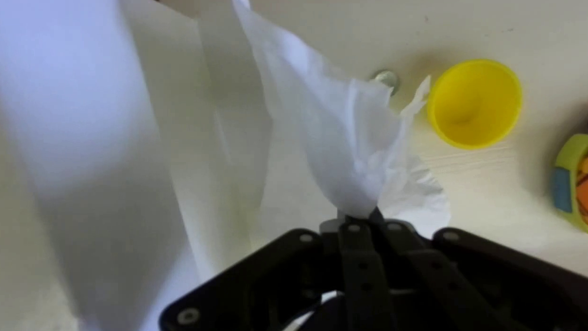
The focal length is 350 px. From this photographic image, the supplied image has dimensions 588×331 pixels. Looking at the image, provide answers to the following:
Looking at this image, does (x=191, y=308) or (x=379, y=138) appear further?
(x=379, y=138)

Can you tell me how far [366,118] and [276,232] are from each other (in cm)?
19.1

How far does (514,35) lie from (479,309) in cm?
24.3

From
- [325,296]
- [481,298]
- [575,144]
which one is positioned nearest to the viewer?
[481,298]

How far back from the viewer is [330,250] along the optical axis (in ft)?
0.404

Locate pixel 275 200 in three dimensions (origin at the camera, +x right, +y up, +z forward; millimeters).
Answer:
(-17, -30, 302)

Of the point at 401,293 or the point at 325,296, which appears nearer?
the point at 401,293

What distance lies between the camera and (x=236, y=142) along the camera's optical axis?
29.3cm

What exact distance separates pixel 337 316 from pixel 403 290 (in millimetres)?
30

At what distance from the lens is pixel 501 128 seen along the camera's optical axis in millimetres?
243

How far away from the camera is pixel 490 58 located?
0.255 metres

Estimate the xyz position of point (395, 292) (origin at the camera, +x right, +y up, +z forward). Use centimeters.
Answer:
(2.9, -3.6, 9.8)

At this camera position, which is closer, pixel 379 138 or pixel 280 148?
pixel 379 138

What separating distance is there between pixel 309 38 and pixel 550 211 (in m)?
0.234

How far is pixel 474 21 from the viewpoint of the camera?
25.1 cm

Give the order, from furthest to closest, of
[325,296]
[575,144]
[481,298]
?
[575,144], [325,296], [481,298]

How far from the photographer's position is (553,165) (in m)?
0.265

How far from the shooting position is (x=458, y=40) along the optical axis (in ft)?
0.838

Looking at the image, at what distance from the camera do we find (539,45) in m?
0.250

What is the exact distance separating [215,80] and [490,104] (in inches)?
8.33

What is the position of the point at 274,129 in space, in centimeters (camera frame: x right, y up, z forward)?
(-1.7, 3.0, 28.8)

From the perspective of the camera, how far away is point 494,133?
24.4 cm

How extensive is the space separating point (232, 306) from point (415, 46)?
0.237 m
